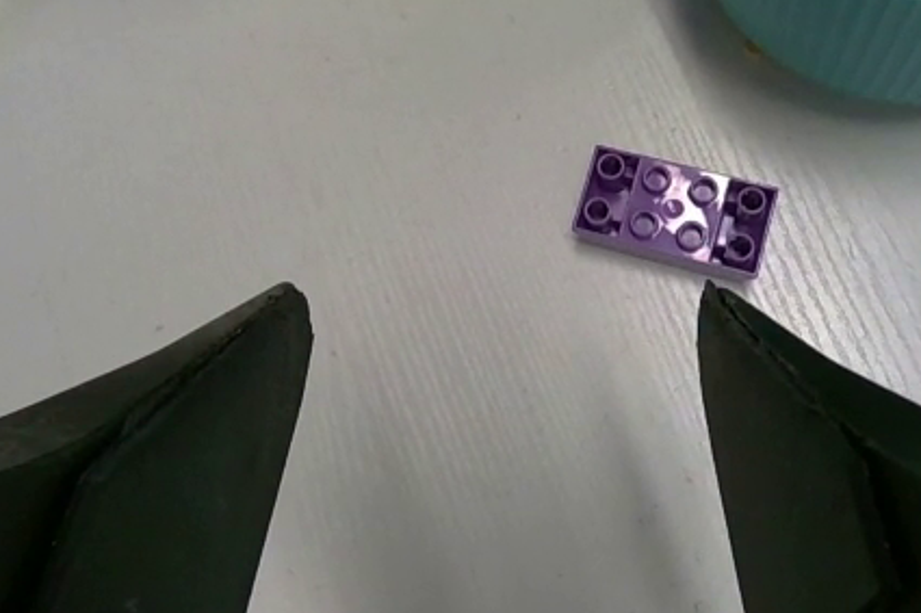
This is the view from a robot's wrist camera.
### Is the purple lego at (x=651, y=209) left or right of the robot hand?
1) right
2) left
1)

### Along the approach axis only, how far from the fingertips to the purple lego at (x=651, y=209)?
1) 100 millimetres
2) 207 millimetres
1)

